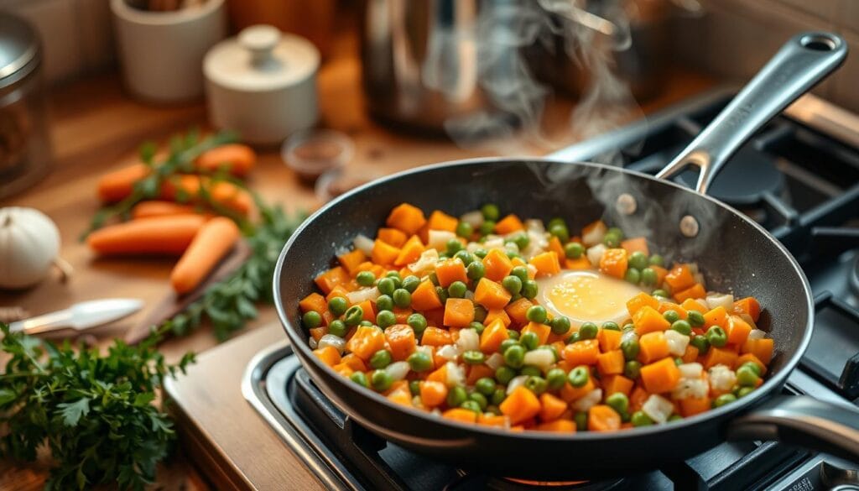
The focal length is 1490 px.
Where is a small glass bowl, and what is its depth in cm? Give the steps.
Location: (316, 152)
Endpoints: (281, 157), (354, 147)
Size in pixels = √((354 - 281)² + (157 - 147)²) = 74 px
Physical size ≈ 6.8 cm
Distance = focal length × physical size / size in pixels = 1490 × 6.8 / 74 = 136.9 cm
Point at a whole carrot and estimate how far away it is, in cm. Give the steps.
Location: (147, 236)
Endpoints: (86, 243), (202, 226)
Size in pixels = √((202 - 86)² + (243 - 226)²) = 117 px
Physical size ≈ 9.8 cm
Distance = focal length × physical size / size in pixels = 1490 × 9.8 / 117 = 124.8 cm
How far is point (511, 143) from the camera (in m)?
1.39
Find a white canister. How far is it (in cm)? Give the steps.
Location: (262, 84)
Endpoints: (205, 77), (315, 91)
Size in pixels = √((315 - 205)² + (91 - 77)²) = 111 px
Physical size ≈ 10.2 cm
Distance = focal length × physical size / size in pixels = 1490 × 10.2 / 111 = 136.9 cm
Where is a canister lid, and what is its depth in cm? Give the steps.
Location: (261, 60)
Endpoints: (203, 65), (319, 56)
Size in pixels = √((319 - 203)² + (65 - 56)²) = 116 px
Physical size ≈ 10.7 cm
Distance = focal length × physical size / size in pixels = 1490 × 10.7 / 116 = 137.4 cm
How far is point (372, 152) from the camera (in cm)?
138.8
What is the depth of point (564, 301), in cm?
105.7
